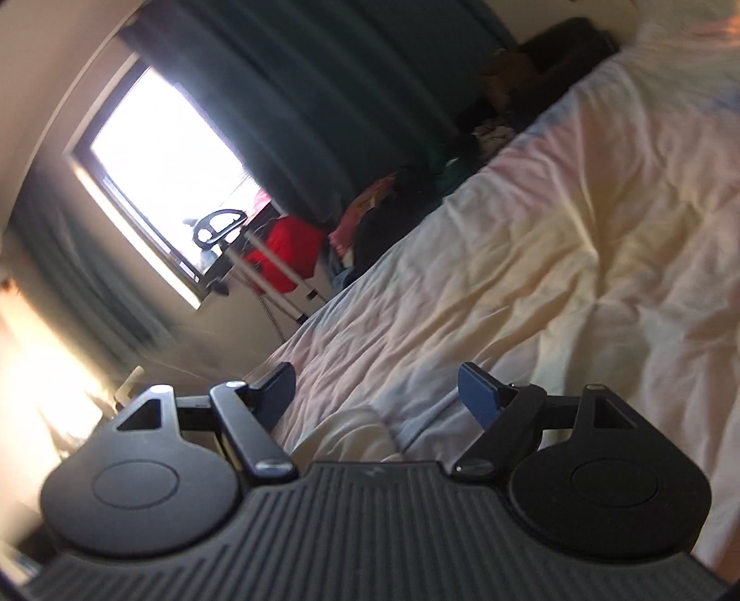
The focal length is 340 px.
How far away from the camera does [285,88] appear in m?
1.402

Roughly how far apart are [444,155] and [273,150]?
2.627 feet

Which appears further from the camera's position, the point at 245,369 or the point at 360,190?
the point at 245,369

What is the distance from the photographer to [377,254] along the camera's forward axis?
46.52 inches

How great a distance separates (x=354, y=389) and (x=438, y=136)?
143.8 centimetres

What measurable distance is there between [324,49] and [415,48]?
44.3 centimetres

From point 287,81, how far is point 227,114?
333 millimetres

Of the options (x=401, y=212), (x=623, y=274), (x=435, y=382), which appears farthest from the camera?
(x=401, y=212)

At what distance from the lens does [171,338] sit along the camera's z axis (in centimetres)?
176.3

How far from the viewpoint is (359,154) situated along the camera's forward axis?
155.2cm

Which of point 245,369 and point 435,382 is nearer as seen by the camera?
point 435,382

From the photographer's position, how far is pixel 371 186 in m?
1.588

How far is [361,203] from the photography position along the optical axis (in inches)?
58.23

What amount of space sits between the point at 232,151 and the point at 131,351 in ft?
4.359

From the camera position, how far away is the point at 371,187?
5.120ft

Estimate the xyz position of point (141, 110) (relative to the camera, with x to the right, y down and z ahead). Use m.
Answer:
(-1.388, -1.046, 1.469)

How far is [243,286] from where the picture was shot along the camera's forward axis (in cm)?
178.0

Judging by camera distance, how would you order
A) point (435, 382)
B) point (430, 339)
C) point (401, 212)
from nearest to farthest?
point (435, 382) < point (430, 339) < point (401, 212)

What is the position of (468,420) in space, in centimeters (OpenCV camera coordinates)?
(8.1, 11.8, 28.6)

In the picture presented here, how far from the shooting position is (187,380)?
5.824ft

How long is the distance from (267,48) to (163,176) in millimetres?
928

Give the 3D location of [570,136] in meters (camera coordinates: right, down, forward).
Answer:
(0.338, -0.267, 0.493)
